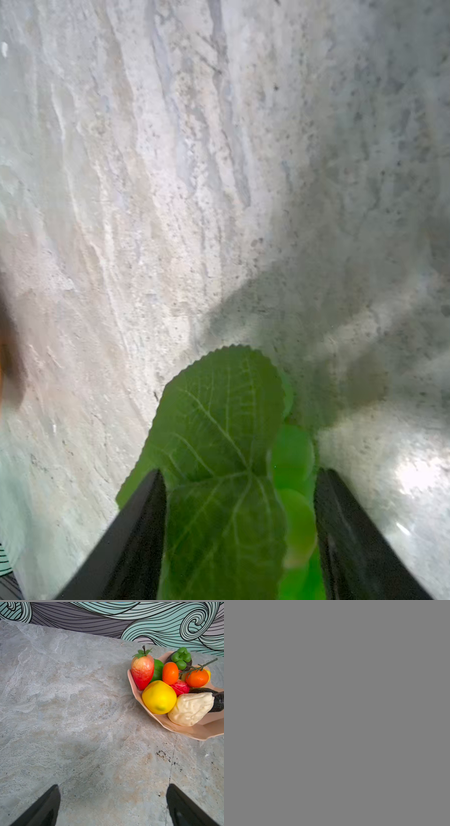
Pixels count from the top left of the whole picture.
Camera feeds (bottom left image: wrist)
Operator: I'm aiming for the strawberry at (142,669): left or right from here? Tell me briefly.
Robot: Right, that's it.
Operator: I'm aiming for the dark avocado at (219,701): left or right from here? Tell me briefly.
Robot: Right, that's it.
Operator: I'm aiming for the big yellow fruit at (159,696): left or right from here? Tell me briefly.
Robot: Right, that's it.
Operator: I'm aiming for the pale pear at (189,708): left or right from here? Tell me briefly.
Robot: Right, that's it.
